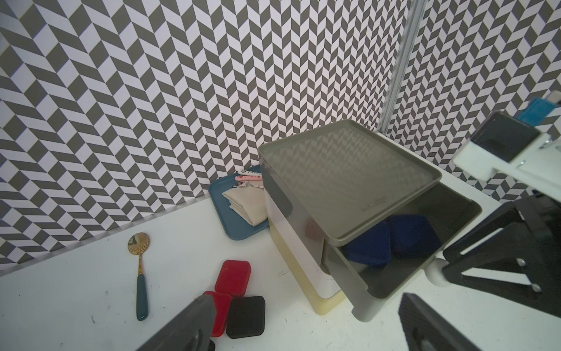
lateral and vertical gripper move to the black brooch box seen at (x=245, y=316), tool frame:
83 mm left and 244 mm down
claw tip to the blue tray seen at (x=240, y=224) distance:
400 mm
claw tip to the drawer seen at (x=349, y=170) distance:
221 mm
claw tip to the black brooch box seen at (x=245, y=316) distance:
293 mm
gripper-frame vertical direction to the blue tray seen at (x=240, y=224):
down
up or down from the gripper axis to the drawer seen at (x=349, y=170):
down
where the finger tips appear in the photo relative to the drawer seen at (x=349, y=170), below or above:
below
